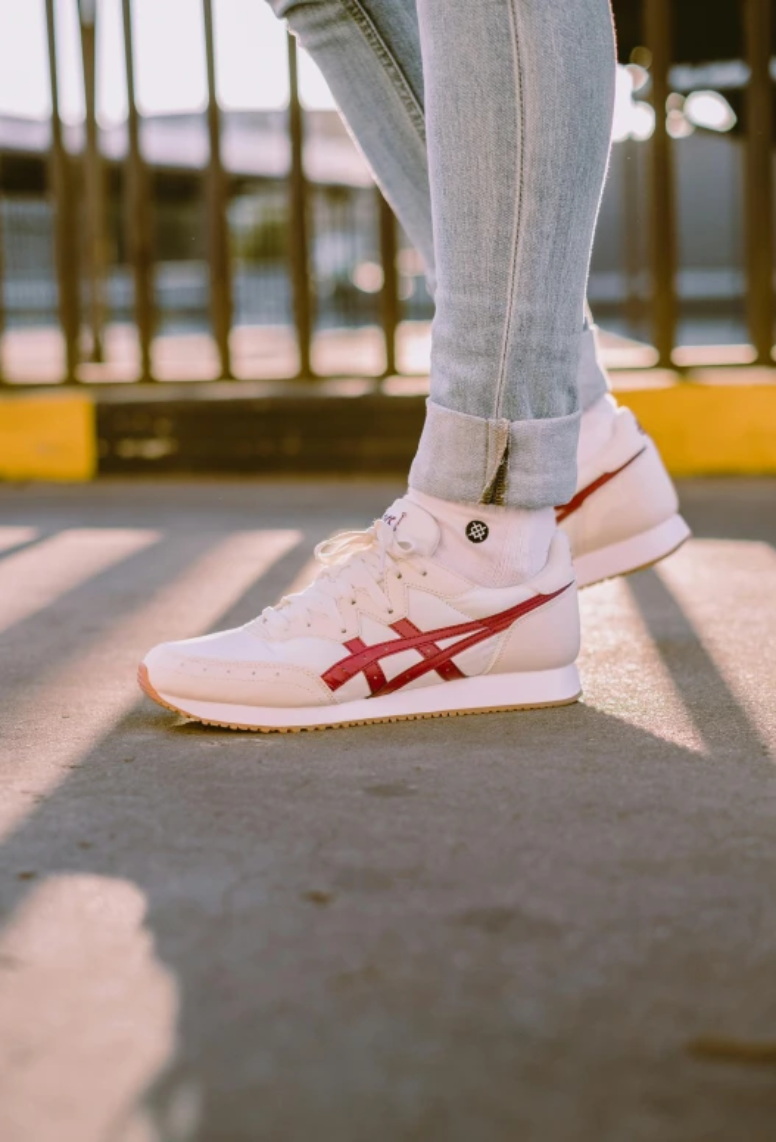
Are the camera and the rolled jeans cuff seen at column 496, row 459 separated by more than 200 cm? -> No.
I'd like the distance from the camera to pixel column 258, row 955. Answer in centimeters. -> Pixel column 258, row 955 sits about 95.7 cm away.
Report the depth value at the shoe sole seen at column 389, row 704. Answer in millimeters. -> About 1289 mm from the camera.
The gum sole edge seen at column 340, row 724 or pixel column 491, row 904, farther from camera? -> The gum sole edge seen at column 340, row 724 sits farther back.
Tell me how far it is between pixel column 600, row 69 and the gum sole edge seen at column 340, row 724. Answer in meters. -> Roughly 0.432 m.
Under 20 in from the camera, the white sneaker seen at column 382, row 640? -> No.
